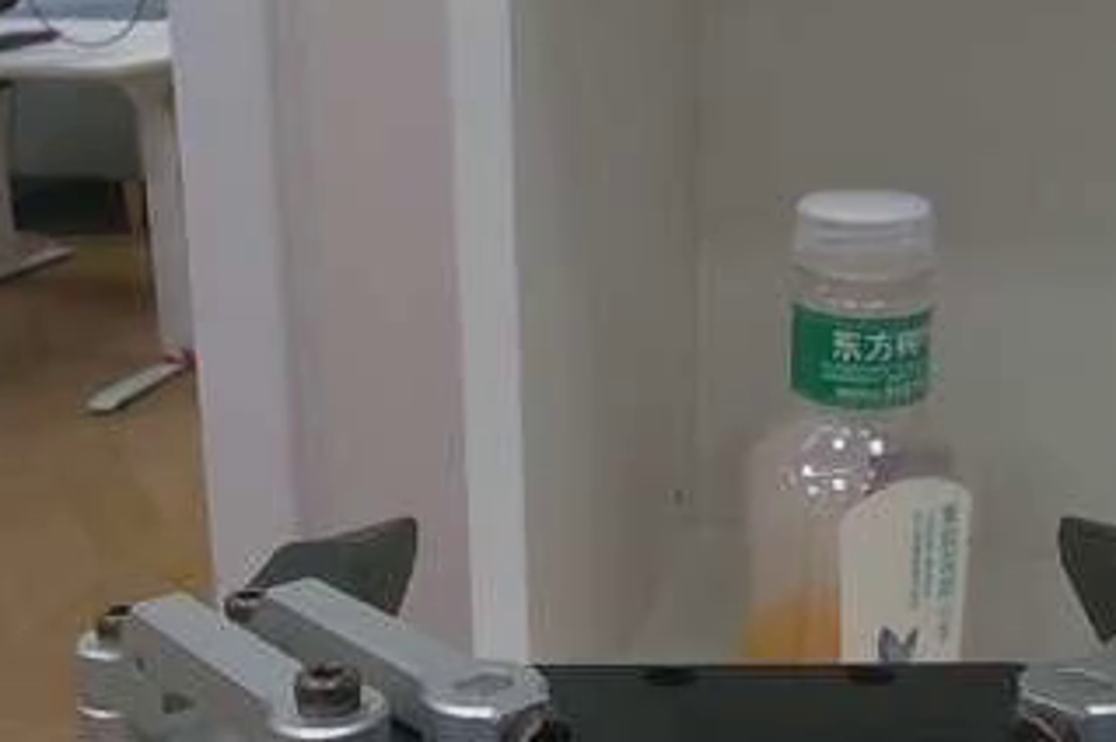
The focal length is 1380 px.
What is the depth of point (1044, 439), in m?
0.607
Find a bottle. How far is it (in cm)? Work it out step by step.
Location: (855, 435)
Edges: (771, 427), (932, 427)
Size in the image = 932 - 771 = 161 px
Actual size: about 4.7 cm
Depth = focal length * actual size / size in the image = 1380 * 4.7 / 161 = 40.3 cm
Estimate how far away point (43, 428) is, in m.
2.725
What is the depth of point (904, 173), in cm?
59.5
